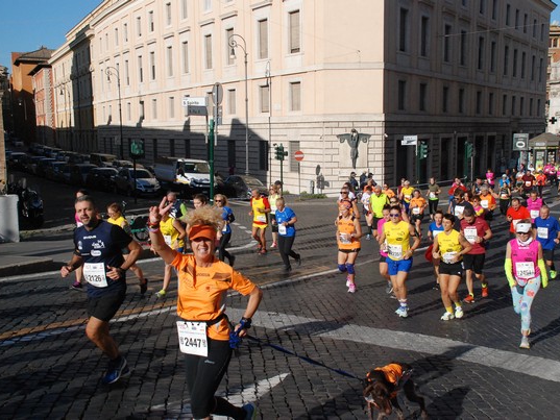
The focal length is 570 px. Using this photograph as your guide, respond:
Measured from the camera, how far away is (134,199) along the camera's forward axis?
30936 mm

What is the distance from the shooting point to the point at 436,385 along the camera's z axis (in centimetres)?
622

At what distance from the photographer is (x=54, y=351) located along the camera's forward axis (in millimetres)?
7013

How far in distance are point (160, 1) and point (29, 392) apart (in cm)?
4818

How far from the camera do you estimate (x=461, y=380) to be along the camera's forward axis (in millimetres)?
6337

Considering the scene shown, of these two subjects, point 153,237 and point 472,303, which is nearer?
point 153,237

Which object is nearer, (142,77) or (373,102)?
(373,102)

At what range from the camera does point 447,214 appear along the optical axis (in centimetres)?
908

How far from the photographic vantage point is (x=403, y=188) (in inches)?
767

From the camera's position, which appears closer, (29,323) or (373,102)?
(29,323)

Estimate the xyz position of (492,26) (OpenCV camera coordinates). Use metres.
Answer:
(17.17, -14.82, 46.52)

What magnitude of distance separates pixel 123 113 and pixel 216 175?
3002 cm

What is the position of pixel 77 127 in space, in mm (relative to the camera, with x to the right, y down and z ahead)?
(-28158, -11465, 79709)

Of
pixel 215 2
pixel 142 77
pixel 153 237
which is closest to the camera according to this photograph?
pixel 153 237

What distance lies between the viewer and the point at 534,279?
24.7 feet

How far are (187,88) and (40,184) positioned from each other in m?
13.5

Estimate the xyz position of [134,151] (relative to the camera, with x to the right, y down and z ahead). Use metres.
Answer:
(-6.74, -2.69, 26.45)

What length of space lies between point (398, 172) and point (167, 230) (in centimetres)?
2769

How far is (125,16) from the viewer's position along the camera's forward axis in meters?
56.8

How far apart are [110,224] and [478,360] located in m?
4.62

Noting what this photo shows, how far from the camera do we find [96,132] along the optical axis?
232 feet

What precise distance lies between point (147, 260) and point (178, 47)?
1404 inches

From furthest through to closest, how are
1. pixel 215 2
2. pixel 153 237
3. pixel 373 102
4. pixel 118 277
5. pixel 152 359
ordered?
1. pixel 215 2
2. pixel 373 102
3. pixel 152 359
4. pixel 118 277
5. pixel 153 237
